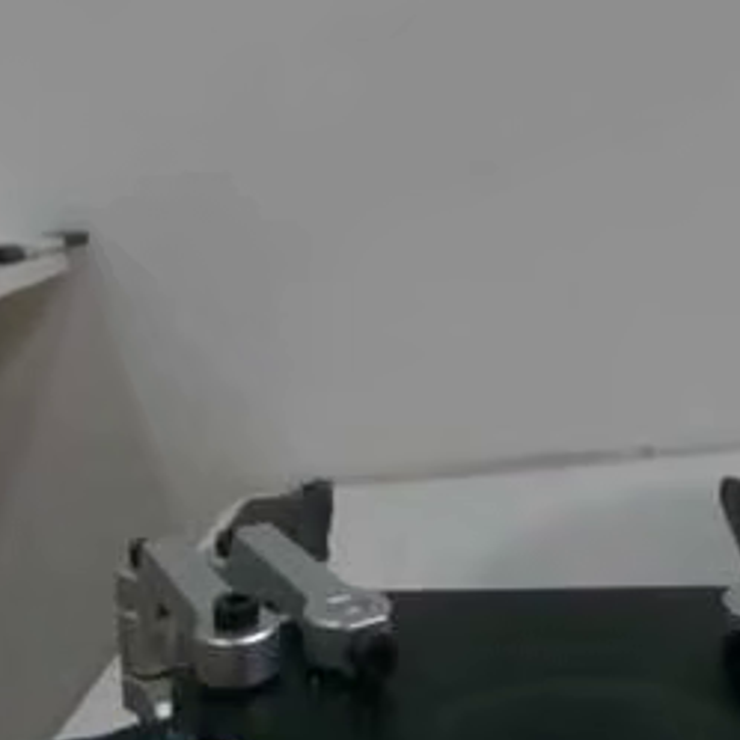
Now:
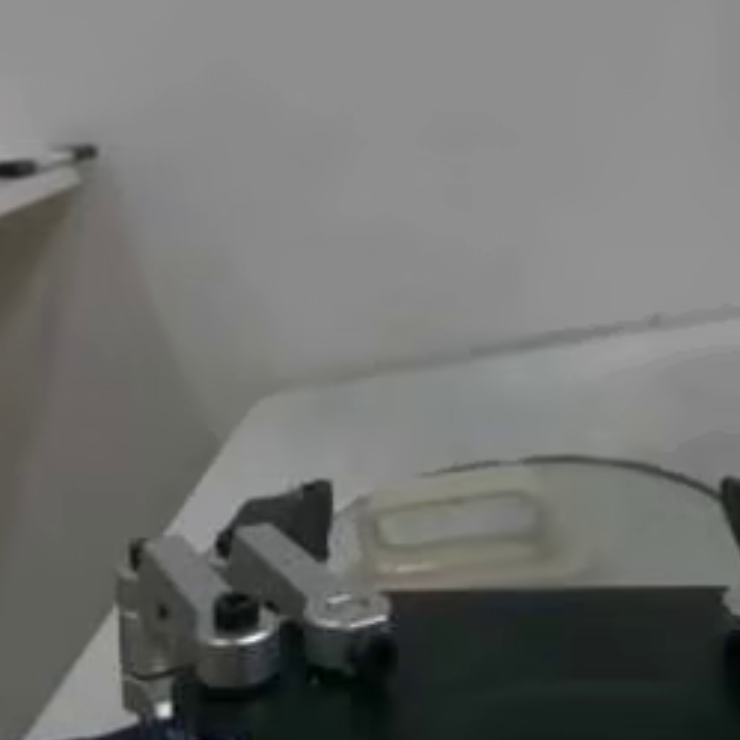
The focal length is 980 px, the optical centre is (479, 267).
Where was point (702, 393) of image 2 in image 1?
[689, 537]
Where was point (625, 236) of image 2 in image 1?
[619, 361]
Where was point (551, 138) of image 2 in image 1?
[549, 258]
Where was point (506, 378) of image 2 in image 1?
[488, 502]
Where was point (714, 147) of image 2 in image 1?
[714, 277]
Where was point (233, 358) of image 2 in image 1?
[210, 458]
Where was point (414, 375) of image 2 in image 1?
[394, 491]
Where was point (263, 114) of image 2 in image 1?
[259, 215]
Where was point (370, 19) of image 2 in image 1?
[374, 128]
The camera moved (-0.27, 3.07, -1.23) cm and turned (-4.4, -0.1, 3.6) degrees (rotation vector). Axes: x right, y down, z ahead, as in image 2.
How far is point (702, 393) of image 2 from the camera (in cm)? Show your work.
Same point in image 1: (689, 537)
Lens distortion: small
With the camera's turn undone = (689, 537) rotated by (4.4, 0.1, -3.6) degrees = (701, 444)
Disparity in y = 444 - 393 = 51 px
Pixels from centre = 444 - 267 = 177 px
Depth = (focal length × move down - pixels from centre × move ahead) / disparity = (980 × 3.07 - 177 × (-1.23)) / 51 = (3008.6 - (-217.71)) / 51 = 3226.31 / 51 = 63.3 cm
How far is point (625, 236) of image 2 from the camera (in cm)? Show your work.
Same point in image 1: (619, 361)
Lens distortion: small
With the camera's turn undone = (619, 361) rotated by (4.4, 0.1, -3.6) degrees = (623, 277)
Disparity in y = 277 - 236 = 41 px
Pixels from centre = 277 - 267 = 10 px
Depth = (focal length × move down - pixels from centre × move ahead) / disparity = (980 × 3.07 - 10 × (-1.23)) / 41 = (3008.6 - (-12.3)) / 41 = 3020.9 / 41 = 73.7 cm
